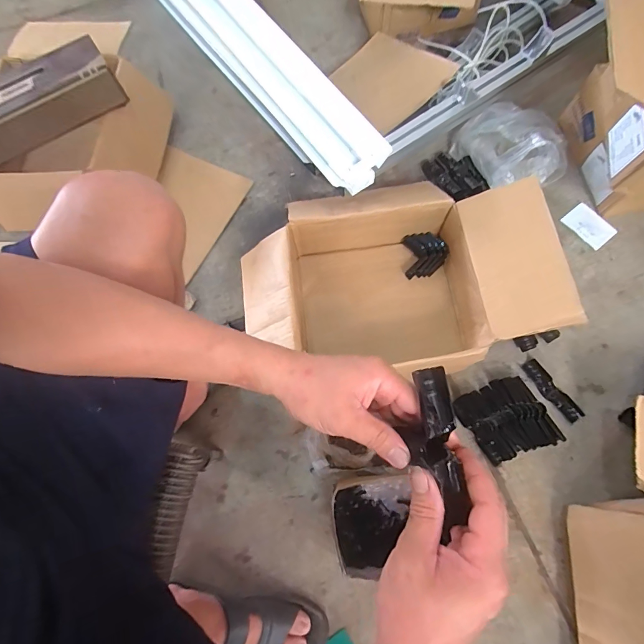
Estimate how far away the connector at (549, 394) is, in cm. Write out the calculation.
Edge pixels: (525, 361), (577, 420)
Physical size ≈ 14.5 cm
Size in the image = sqrt((577 - 525)^2 + (420 - 361)^2) = 79 px
Focal length ≈ 380 px
Distance = focal length * physical size / size in the image = 380 * 14.5 / 79 = 69.7 cm
